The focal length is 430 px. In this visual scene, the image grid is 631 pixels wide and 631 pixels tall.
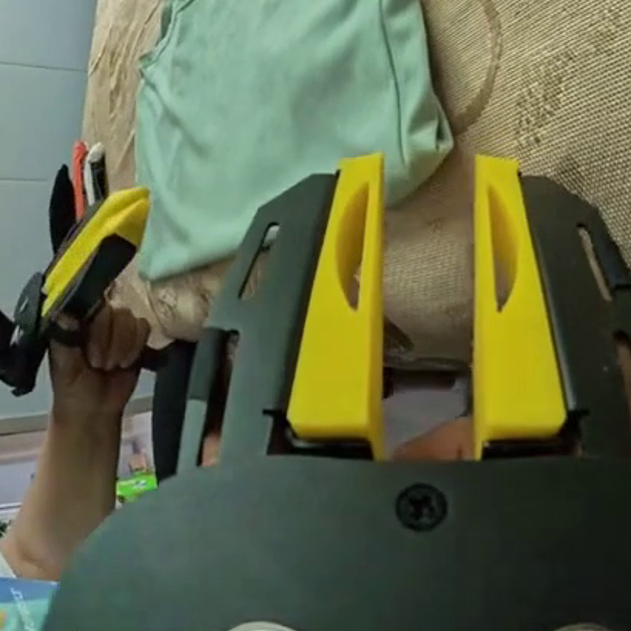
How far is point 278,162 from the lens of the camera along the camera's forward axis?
31.6cm

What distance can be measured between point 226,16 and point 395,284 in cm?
36.7

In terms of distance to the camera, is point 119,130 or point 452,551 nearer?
point 452,551

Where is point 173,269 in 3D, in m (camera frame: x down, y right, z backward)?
(-0.049, -0.176, -0.533)

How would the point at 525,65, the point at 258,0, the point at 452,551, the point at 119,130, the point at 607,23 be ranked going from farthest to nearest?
the point at 119,130
the point at 258,0
the point at 525,65
the point at 607,23
the point at 452,551

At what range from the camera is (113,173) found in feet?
3.325

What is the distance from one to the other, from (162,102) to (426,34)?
49.7cm

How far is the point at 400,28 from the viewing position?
185 mm

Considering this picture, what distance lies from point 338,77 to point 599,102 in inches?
6.22

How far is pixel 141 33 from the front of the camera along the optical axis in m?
0.750

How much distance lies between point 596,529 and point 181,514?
54mm

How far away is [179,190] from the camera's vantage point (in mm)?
509

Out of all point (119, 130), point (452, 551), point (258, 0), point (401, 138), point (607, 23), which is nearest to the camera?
point (452, 551)

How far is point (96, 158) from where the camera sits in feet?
3.683

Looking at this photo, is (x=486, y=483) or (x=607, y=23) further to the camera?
(x=607, y=23)

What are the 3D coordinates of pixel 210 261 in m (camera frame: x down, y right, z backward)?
(-0.050, -0.106, -0.434)

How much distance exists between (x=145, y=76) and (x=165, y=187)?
26.2 centimetres

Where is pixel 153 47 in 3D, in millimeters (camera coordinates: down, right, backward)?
(-451, -324, -669)

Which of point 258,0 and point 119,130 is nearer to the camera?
point 258,0

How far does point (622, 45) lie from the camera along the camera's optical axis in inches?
4.17

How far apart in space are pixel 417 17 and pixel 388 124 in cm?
6.0

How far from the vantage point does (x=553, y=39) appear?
0.424ft

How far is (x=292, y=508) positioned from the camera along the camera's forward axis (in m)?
0.058
